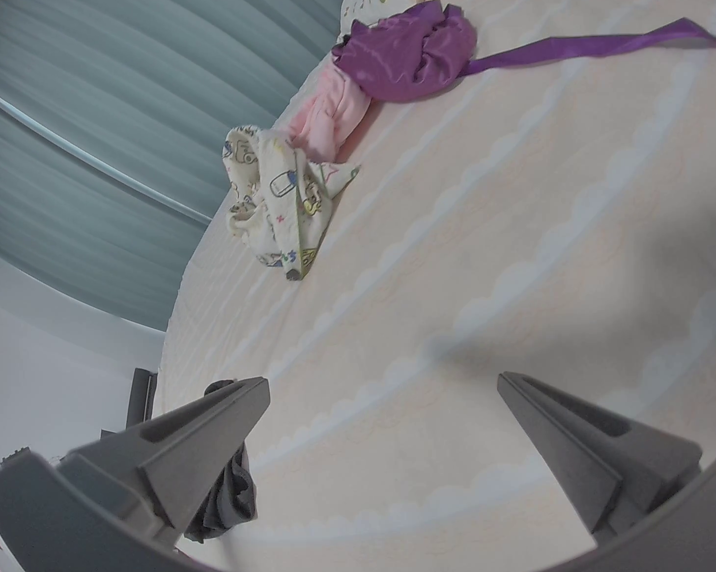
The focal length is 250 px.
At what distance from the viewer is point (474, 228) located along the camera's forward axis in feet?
0.47

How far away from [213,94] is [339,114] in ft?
4.63

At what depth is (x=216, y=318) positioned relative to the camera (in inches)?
19.91

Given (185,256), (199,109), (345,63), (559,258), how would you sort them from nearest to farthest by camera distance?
(559,258) → (345,63) → (199,109) → (185,256)

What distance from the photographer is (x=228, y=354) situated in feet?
1.26

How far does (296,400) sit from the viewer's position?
0.728ft

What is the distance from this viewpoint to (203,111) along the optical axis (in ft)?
3.70

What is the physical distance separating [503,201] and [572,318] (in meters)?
0.08

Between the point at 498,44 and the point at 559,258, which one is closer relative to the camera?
the point at 559,258

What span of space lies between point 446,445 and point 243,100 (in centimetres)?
167.4

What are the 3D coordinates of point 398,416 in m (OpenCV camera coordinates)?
(0.023, 0.078, 0.144)

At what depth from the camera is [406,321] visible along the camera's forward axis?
0.530ft

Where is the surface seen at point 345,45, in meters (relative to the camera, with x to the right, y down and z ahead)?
(-0.023, -0.330, 0.261)

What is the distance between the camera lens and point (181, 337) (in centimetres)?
81.3

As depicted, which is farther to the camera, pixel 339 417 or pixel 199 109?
pixel 199 109

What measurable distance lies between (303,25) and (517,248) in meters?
1.63

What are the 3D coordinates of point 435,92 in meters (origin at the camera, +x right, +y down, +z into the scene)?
(0.080, -0.202, 0.213)

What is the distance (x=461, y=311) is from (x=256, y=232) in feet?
0.79

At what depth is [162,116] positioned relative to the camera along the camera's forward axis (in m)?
1.07

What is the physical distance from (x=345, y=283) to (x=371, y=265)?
0.03m

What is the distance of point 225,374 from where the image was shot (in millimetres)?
371

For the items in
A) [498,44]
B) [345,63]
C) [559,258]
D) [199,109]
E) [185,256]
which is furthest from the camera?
[185,256]

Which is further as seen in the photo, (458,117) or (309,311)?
(309,311)
